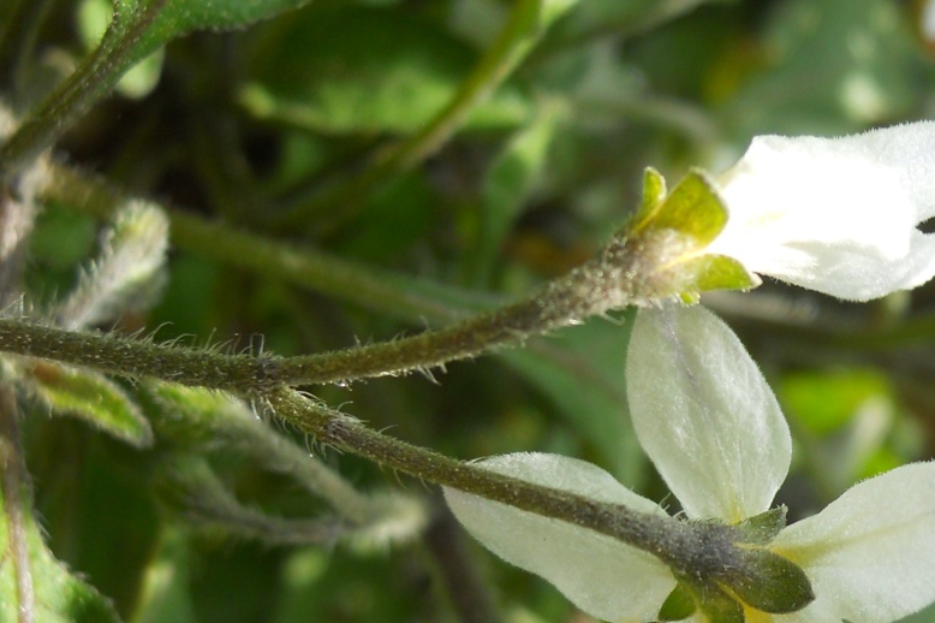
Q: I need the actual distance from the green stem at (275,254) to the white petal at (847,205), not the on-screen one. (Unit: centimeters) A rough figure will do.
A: 2 cm
